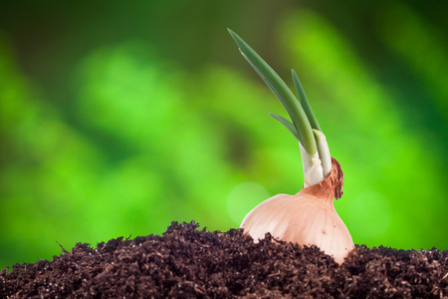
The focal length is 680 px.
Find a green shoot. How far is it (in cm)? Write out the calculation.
Pixel: (281, 95)
Opposite edges: (229, 29), (317, 151)
Size in the image = √((317 - 229)² + (151 - 29)²) = 150 px
Actual size ≈ 8.0 cm
Distance from the camera = focal length × actual size / size in the image = 680 × 8.0 / 150 = 36.3 cm
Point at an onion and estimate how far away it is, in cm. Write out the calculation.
Pixel: (319, 176)
Opposite edges: (229, 29), (338, 262)
Size in the image = √((338 - 229)² + (262 - 29)²) = 257 px
Actual size ≈ 13.6 cm
Distance from the camera = focal length × actual size / size in the image = 680 × 13.6 / 257 = 36.0 cm
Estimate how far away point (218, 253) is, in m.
0.328
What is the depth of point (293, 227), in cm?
34.3
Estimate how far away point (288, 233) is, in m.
0.341
